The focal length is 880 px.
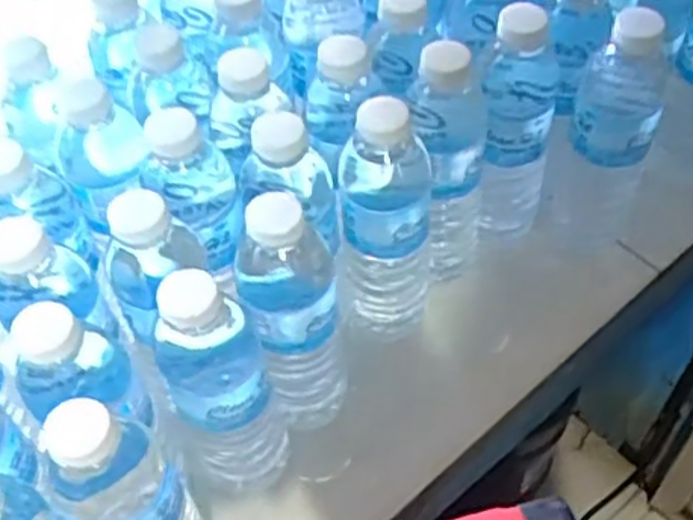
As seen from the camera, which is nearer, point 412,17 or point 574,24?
point 412,17

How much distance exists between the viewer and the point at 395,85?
70.3 centimetres

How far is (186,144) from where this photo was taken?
0.531 m

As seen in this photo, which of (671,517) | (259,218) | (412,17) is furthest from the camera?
(671,517)

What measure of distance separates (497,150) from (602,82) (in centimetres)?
9.0

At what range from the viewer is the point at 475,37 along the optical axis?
717mm

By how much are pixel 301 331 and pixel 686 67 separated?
1.217ft

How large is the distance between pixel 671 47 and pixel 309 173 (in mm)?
295

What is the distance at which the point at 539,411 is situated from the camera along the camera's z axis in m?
0.669

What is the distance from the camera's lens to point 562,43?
65.7cm

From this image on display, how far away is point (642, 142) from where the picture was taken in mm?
598

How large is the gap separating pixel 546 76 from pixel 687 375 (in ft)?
2.329

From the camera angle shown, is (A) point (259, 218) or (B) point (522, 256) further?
(B) point (522, 256)

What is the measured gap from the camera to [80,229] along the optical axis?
1.884ft

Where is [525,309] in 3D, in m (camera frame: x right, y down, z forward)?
(0.146, 0.040, 0.711)

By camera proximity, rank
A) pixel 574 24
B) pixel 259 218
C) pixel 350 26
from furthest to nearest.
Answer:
pixel 350 26 > pixel 574 24 > pixel 259 218

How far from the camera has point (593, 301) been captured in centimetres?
70.9

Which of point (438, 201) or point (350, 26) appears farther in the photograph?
point (350, 26)

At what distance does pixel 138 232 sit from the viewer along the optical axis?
0.487 m

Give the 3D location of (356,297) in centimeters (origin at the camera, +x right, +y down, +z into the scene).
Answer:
(0.7, 2.7, 63.8)

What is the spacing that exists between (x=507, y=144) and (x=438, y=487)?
24.7cm

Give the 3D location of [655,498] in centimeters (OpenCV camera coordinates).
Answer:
(49.8, 38.3, 137.1)

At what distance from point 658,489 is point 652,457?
51mm
